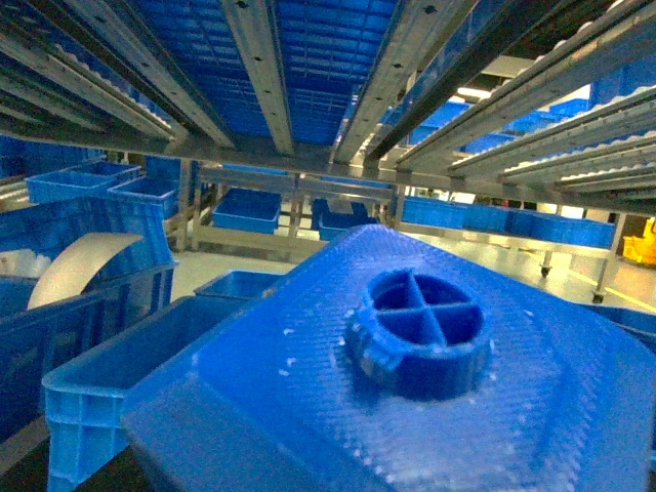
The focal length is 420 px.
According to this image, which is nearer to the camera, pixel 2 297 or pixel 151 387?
pixel 151 387

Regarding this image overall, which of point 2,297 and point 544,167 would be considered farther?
point 544,167

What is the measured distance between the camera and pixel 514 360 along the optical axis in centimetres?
7.7

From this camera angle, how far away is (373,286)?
86 millimetres

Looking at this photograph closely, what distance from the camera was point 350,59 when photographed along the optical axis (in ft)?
1.739

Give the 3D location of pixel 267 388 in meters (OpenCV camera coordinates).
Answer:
(-0.012, 0.023, 0.071)

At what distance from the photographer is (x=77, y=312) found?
2.100ft

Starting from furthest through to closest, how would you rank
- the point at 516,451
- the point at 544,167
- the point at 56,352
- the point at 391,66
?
the point at 544,167 > the point at 56,352 > the point at 391,66 > the point at 516,451

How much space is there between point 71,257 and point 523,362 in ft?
2.594

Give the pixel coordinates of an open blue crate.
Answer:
(114,380)

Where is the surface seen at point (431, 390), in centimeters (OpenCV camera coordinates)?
(1.5, 2.2, 6.9)

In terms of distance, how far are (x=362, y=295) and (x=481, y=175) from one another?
1.077 metres

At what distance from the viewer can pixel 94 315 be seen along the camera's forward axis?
2.303 feet

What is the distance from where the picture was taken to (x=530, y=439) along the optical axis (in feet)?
0.209

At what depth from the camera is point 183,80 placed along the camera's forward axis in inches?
23.81

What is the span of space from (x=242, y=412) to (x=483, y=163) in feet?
3.166

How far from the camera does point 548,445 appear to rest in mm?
63

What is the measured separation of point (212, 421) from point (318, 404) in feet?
0.057
